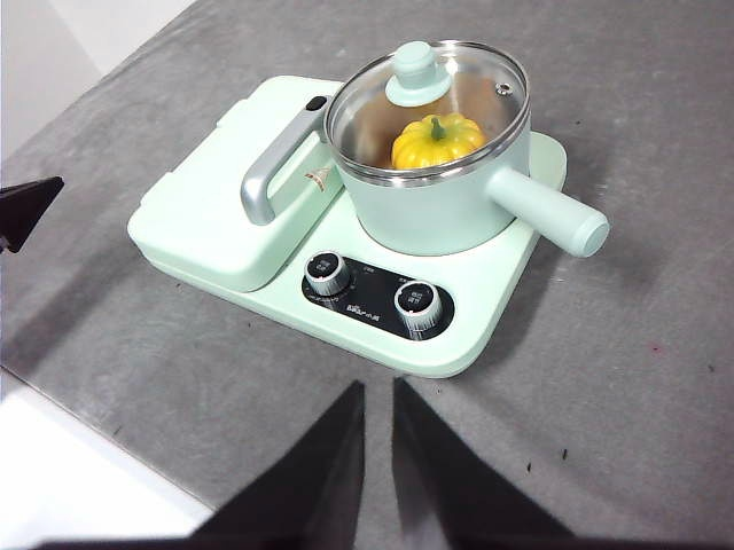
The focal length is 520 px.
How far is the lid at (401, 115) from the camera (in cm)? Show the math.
True size ≈ 15.2 cm
Edge pixels: (330, 141), (524, 73)
Size in the image = √((524 - 330)² + (141 - 73)²) = 206 px
Distance = focal length × true size / size in the image = 520 × 15.2 / 206 = 38.4 cm
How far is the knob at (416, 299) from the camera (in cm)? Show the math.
True size ≈ 3.6 cm
Edge pixels: (408, 283), (430, 326)
Size in the image = √((430 - 408)² + (326 - 283)²) = 48 px
Distance = focal length × true size / size in the image = 520 × 3.6 / 48 = 39.0 cm
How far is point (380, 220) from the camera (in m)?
0.406
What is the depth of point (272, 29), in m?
0.858
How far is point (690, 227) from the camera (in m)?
0.441
